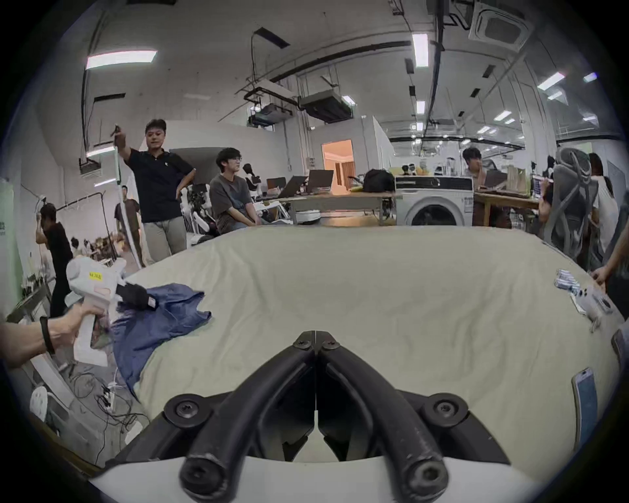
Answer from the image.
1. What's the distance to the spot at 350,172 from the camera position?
Around 603 centimetres.
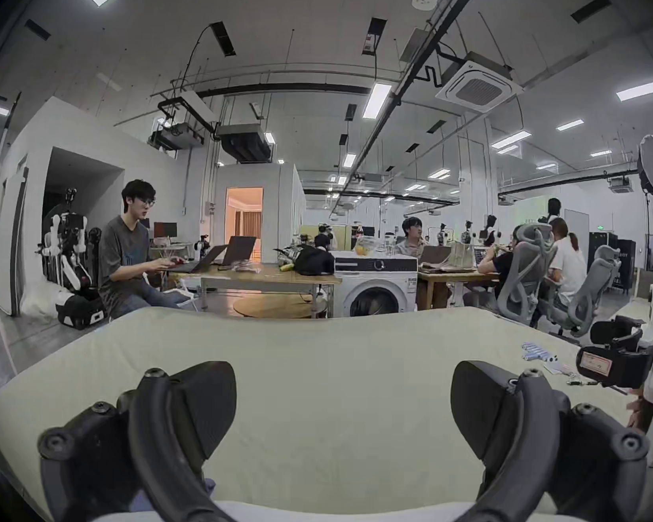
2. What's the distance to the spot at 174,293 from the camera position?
Around 180 centimetres.
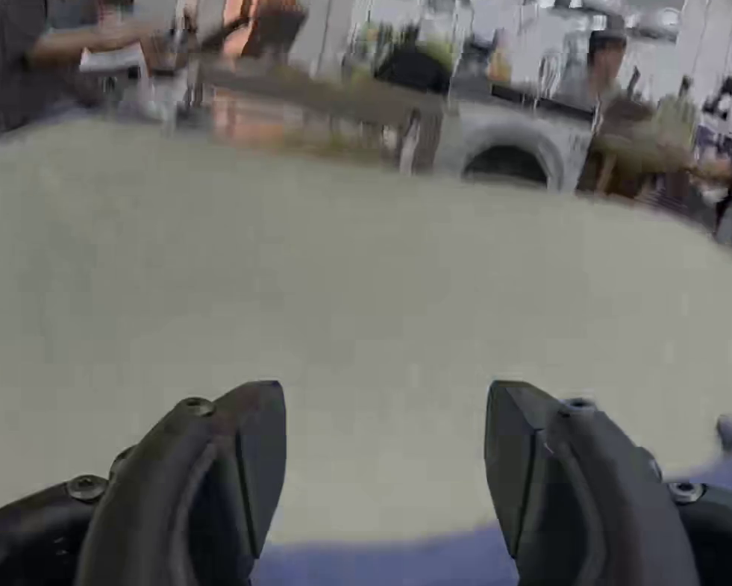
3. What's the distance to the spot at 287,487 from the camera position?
Around 30 centimetres.
